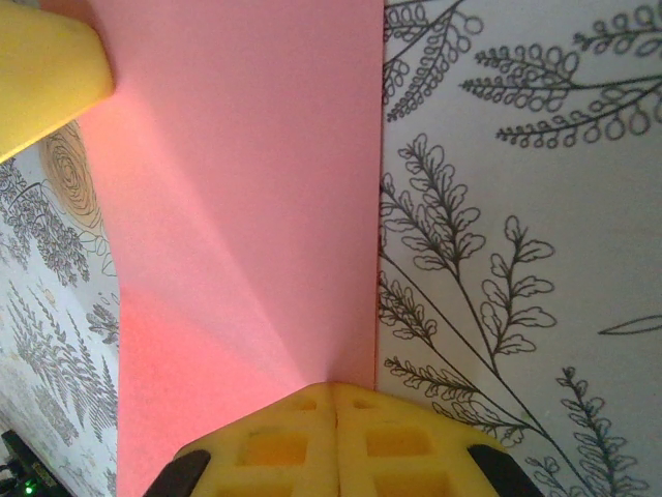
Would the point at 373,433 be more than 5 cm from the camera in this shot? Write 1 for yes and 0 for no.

1

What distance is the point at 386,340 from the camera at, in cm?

~8 cm.

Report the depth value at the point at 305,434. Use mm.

~70 mm.

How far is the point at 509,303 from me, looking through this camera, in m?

~0.06 m.

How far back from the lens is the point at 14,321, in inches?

~10 in.

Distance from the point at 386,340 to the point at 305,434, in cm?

~2 cm.

